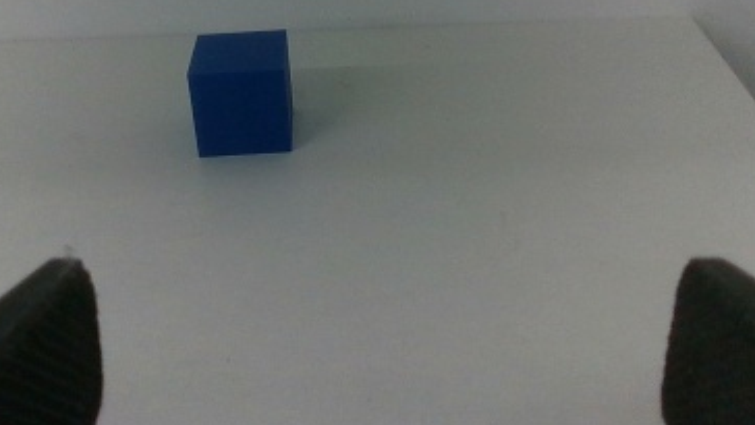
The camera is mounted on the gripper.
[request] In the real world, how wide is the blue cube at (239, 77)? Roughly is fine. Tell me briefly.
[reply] The true width of the blue cube at (239, 77) is 2 inches.
